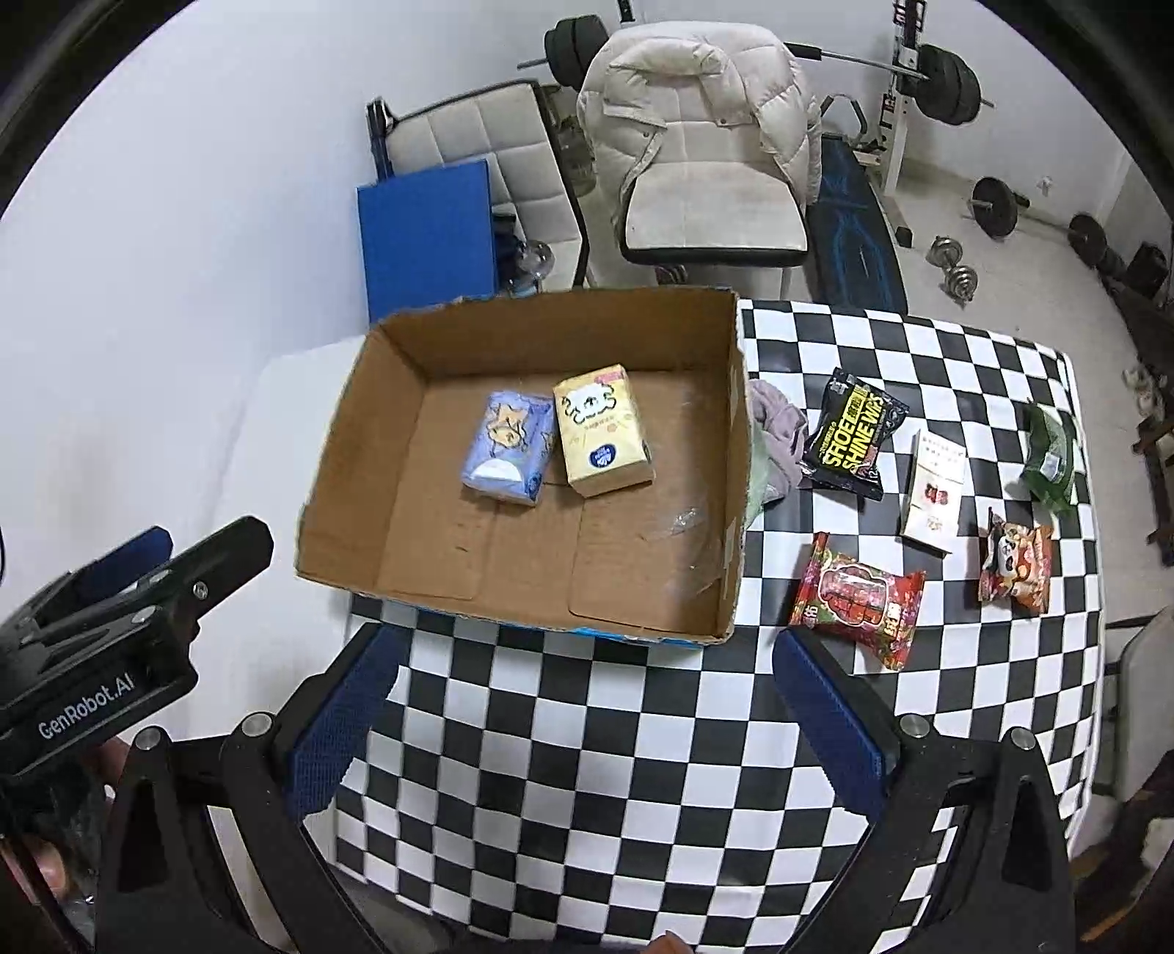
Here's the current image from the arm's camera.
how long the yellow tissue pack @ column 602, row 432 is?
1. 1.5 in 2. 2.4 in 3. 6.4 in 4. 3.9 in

4

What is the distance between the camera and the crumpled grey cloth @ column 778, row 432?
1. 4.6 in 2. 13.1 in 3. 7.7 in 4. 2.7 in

2

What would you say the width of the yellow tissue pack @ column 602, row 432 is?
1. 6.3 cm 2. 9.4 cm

1

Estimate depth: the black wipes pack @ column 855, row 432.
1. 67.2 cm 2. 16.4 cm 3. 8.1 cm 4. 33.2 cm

4

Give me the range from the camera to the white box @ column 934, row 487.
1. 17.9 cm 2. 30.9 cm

2

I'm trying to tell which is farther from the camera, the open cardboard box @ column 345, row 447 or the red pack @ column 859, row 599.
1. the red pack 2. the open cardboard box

2

